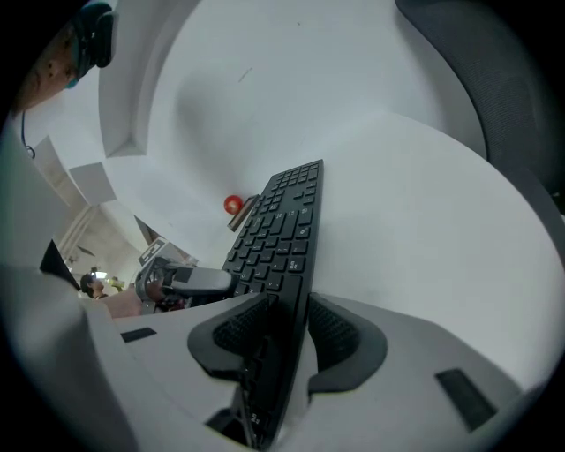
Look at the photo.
The estimated depth of the point at (285, 243) from the camera is 138 mm.
The estimated depth of the keyboard near (283, 230) from the camera is 147 mm.
The estimated depth of the point at (253, 109) from the camera is 286 mm.
The estimated depth of the point at (353, 118) from the camera is 253 mm.
The estimated depth of the point at (287, 261) from the camera is 128 mm.
The estimated depth of the point at (330, 183) from the camera is 194 mm.
From where the picture was taken, the point at (271, 342) is about 94 mm away.
Seen from the camera, the point at (235, 159) lies at a depth of 419 mm.
